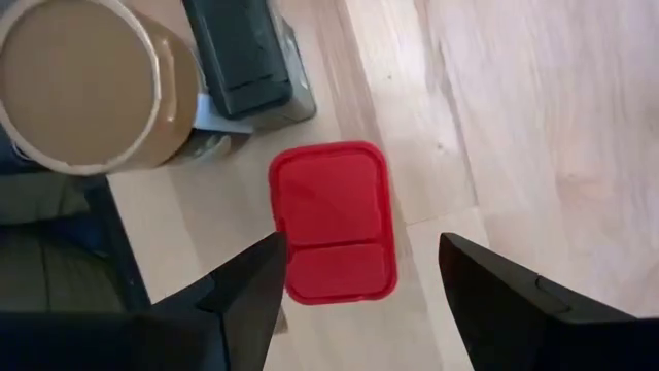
From where the picture was taken, the dark tin at (247,52) is about 12.6 centimeters away.
From where the picture was taken, the tan-topped round jar at (83,83) is about 10.3 centimeters away.
From where the picture was taken, the spot at (464,240) is about 9.6 centimeters away.
From where the picture was taken, the spot at (206,143) is about 14.7 centimeters away.
From where the picture was taken, the spot at (396,162) is about 20.7 centimeters away.
From where the picture was taken, the spot at (275,52) is about 12.6 centimeters away.
